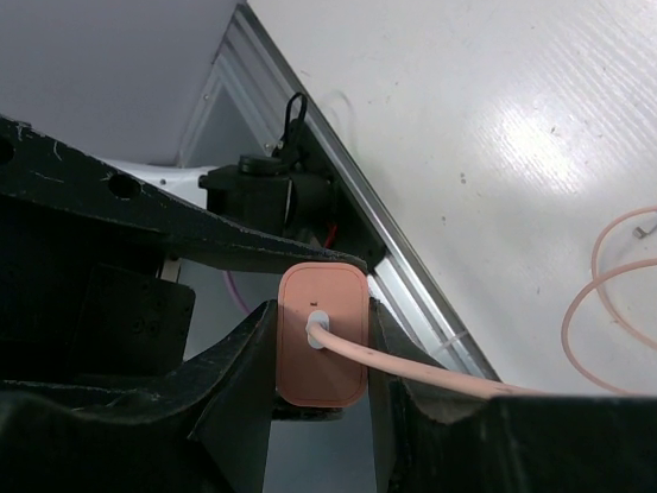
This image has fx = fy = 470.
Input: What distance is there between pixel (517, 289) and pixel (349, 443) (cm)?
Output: 38.2 centimeters
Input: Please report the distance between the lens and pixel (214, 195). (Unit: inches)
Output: 16.6 inches
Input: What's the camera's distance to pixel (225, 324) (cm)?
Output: 72.1 centimeters
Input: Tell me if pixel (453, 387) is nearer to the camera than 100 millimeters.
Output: Yes
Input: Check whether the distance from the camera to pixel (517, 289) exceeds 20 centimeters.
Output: Yes
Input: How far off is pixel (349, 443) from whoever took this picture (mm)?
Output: 32 millimeters
